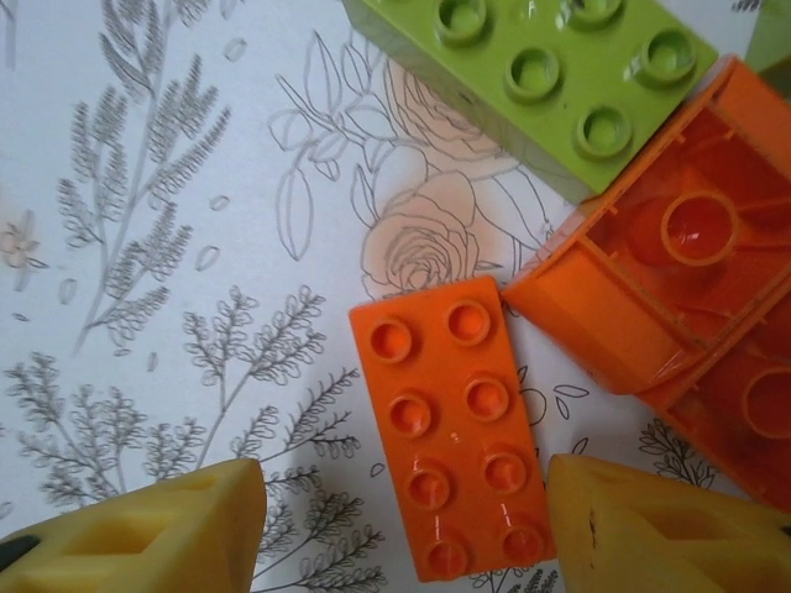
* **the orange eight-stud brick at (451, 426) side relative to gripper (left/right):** Right.
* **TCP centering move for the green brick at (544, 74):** 2.5 centimeters right / 7.1 centimeters up.
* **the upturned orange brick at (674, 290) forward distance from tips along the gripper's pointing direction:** 0.9 centimeters.
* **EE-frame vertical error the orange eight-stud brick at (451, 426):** 0.3 centimeters up.
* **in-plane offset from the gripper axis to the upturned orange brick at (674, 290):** 4.8 centimeters right / 3.6 centimeters up.
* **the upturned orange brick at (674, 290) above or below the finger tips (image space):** Above.
